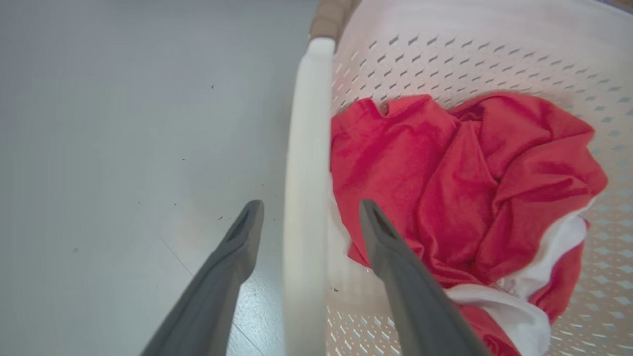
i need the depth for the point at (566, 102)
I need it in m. 0.194
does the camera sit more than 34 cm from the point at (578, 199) No
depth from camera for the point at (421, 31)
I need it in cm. 15.3
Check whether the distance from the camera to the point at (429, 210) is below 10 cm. No
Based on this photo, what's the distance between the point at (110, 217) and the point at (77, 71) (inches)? 4.9
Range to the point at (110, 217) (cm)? 19.8
